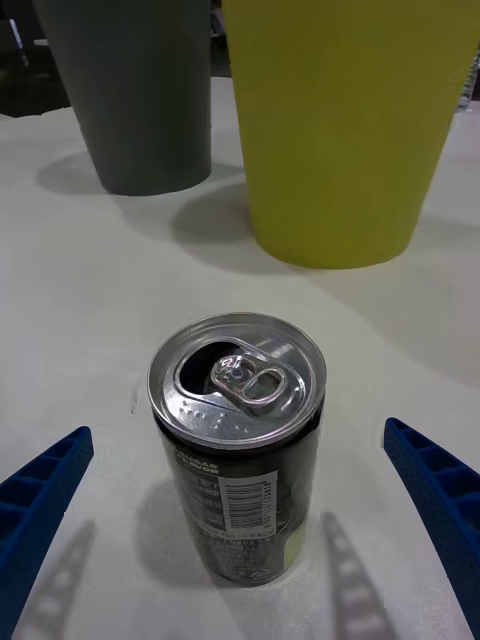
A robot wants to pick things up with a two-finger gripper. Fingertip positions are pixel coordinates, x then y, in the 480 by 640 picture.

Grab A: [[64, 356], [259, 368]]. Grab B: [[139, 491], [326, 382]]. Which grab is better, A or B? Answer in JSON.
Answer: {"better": "B", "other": "finger_hits_object"}

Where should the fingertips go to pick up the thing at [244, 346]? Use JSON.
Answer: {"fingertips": [[133, 435], [350, 421]]}

